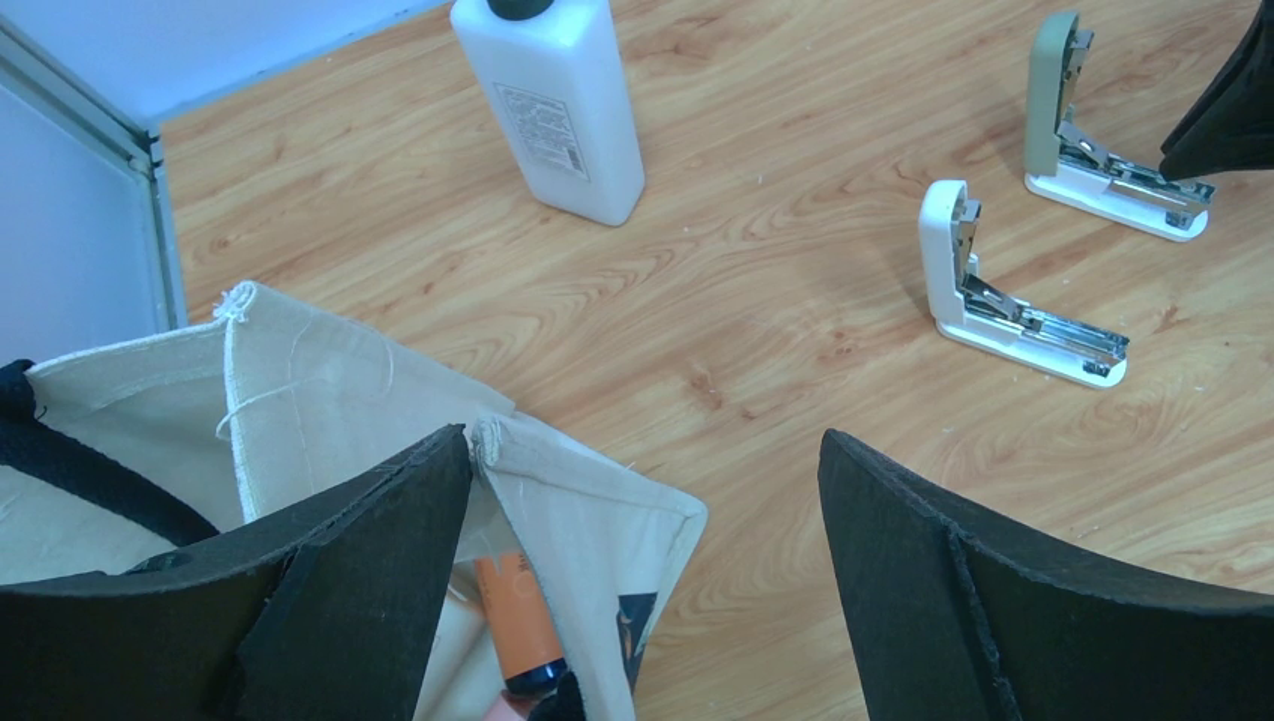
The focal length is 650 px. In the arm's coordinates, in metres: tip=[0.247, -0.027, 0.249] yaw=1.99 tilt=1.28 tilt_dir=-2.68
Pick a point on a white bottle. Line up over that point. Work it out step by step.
White bottle: at (541, 48)
Spot straight below the gripper: (707, 555)
Gap right in the image ≈ -0.065 m
Gap up in the image ≈ 0.223 m
Image right, in the arm's axes = (cos(yaw), sin(yaw)) = (cos(1.99), sin(1.99)) = (-0.407, 0.913)
Image up, in the arm's axes = (-sin(yaw), cos(yaw)) = (-0.913, -0.407)
Move = gap right × image right + gap up × image up = -0.065 × (-0.407, 0.913) + 0.223 × (-0.913, -0.407) = (-0.177, -0.150) m
Target = tip + move = (0.247, -0.027) + (-0.177, -0.150) = (0.070, -0.177) m
Length of the move = √((-0.177)² + (-0.150)²) = 0.232 m
Lined up before moving (within 0.02 m)? 0.232 ≥ 0.02, so no
